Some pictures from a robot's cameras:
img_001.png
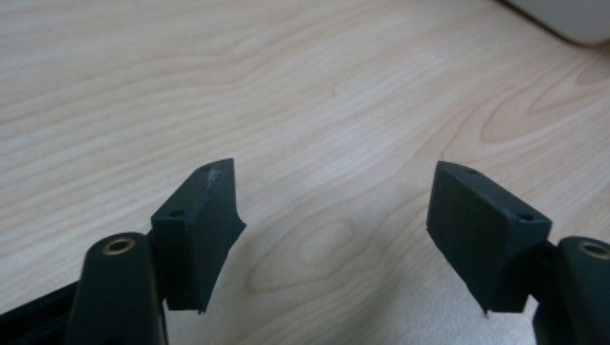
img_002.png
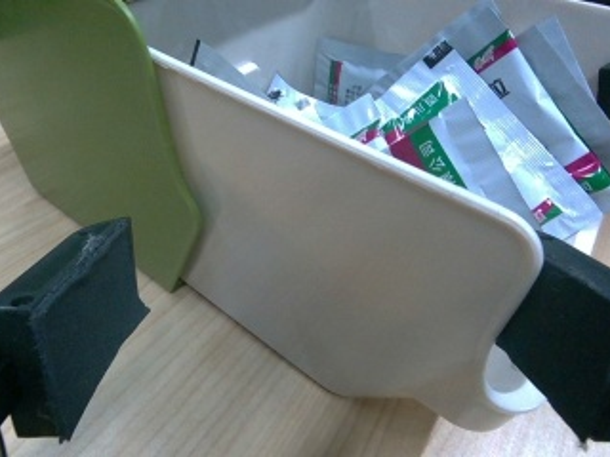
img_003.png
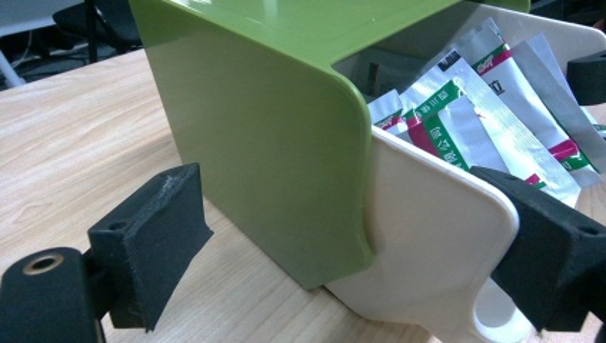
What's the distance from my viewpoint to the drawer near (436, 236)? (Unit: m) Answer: 0.078 m
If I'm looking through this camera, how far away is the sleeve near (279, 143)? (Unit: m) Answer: 0.113 m
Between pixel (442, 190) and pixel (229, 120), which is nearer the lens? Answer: pixel (442, 190)
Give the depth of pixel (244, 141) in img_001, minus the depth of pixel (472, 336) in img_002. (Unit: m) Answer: 0.047 m
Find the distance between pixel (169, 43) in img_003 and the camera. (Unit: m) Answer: 0.136 m
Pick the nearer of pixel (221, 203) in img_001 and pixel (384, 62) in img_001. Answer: pixel (221, 203) in img_001
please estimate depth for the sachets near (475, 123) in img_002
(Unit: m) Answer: 0.144 m
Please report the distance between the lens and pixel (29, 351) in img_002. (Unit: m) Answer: 0.057 m
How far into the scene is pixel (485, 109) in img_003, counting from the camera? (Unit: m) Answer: 0.137 m
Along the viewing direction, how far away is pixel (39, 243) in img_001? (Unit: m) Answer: 0.106 m
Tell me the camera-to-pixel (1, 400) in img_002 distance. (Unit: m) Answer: 0.056 m
